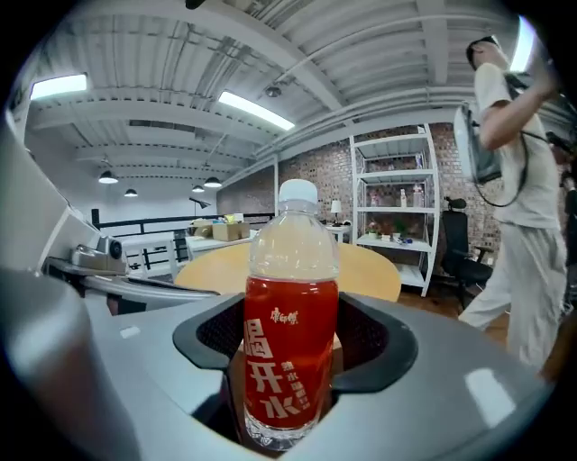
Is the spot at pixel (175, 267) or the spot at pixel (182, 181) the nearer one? spot at pixel (175, 267)
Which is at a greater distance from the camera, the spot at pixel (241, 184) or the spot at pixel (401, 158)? spot at pixel (241, 184)
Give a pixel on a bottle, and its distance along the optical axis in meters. (291, 332), 0.07 meters
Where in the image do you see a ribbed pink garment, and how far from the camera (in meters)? No ribbed pink garment in this image.
